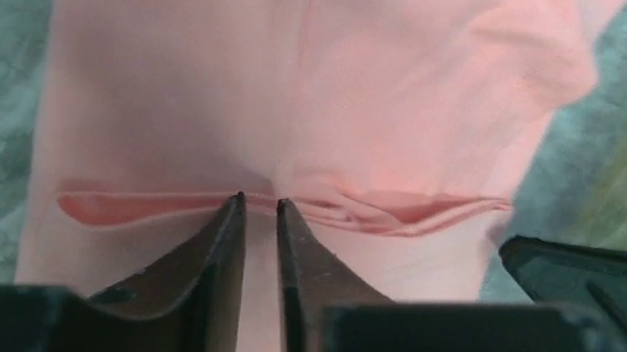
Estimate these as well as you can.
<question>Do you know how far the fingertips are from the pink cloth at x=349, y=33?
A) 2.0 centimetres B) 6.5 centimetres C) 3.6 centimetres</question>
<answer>B)</answer>
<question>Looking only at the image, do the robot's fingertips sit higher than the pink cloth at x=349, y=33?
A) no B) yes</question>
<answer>A)</answer>
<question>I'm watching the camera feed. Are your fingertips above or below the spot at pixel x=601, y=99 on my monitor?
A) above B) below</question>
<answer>B)</answer>
